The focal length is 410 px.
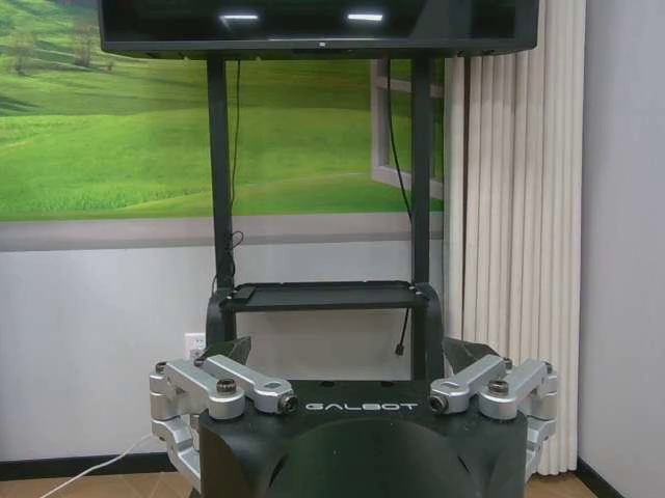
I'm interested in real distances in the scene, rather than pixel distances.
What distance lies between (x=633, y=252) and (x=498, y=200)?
32.6 centimetres

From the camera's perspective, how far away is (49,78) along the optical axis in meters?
1.08

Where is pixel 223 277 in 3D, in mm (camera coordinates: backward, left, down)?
(-1049, 267, 66)

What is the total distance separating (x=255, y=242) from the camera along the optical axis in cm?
117.5

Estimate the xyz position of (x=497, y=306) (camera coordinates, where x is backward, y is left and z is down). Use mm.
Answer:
(-1085, -455, 147)

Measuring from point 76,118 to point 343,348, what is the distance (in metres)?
0.99

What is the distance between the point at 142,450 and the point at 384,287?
2.896ft

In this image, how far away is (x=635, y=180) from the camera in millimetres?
940

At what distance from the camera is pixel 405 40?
88.7 centimetres

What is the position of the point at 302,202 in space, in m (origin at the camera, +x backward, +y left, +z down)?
(-1.168, 0.070, -0.141)

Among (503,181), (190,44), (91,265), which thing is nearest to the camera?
(190,44)

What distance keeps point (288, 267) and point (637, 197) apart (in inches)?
34.99

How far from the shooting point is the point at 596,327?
3.519ft

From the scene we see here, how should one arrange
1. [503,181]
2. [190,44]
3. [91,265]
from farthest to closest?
[91,265] → [503,181] → [190,44]

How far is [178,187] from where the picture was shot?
114.0 centimetres

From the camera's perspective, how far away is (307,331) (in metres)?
1.22

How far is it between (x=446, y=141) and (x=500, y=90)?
0.585ft

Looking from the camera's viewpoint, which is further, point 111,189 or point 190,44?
point 111,189

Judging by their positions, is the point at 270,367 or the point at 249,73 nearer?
the point at 249,73

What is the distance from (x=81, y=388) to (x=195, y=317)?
0.40 metres

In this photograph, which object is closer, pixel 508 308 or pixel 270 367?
pixel 508 308

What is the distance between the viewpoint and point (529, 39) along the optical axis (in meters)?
0.90

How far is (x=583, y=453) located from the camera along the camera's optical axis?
115.3 cm
